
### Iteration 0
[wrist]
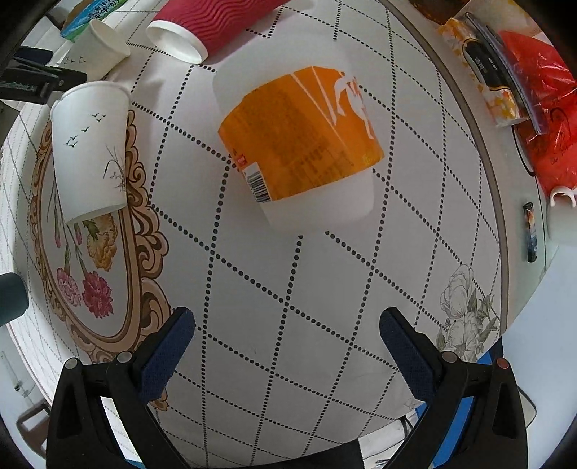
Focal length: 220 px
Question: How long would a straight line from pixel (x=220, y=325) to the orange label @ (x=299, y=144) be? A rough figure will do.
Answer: Approximately 0.19 m.

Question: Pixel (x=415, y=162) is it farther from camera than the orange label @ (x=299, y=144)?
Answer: Yes.

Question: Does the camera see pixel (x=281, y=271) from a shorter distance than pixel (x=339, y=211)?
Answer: No.


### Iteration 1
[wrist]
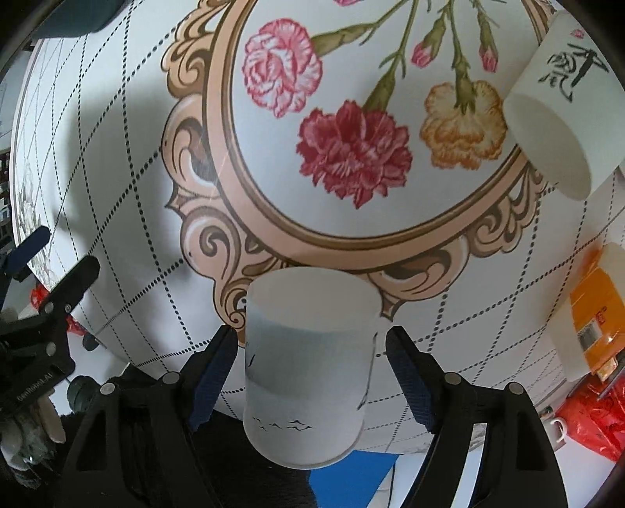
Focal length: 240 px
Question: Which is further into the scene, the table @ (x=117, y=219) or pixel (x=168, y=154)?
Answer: Probably the table @ (x=117, y=219).

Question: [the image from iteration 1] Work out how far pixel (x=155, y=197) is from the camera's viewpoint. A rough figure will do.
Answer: That's 0.13 m.

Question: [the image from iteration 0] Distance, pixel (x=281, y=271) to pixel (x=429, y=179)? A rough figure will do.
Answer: 0.20 m

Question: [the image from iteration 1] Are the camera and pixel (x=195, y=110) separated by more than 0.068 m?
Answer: Yes.

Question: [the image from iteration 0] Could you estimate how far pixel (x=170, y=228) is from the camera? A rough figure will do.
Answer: About 0.21 m.

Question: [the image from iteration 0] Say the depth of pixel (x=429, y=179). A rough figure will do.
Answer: Maybe 0.21 m.

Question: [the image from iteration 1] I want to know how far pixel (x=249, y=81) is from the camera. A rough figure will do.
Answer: 0.10 m, roughly.

